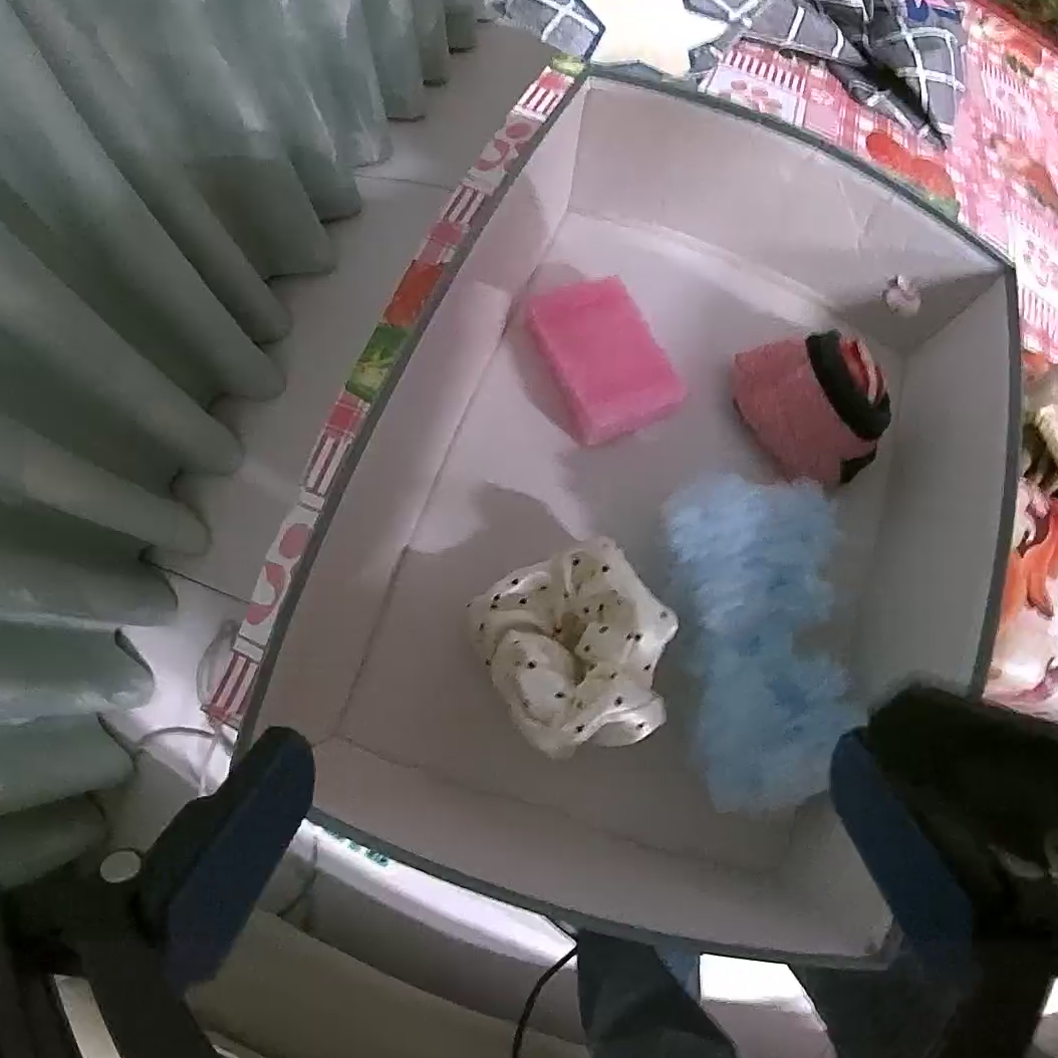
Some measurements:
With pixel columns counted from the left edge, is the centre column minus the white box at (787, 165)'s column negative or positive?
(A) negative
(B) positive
(A)
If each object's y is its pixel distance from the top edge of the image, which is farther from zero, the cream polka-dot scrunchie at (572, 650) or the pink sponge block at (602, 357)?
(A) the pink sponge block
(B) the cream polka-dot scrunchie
(B)
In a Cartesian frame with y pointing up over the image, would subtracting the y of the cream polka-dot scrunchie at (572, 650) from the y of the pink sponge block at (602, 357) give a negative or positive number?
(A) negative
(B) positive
(B)
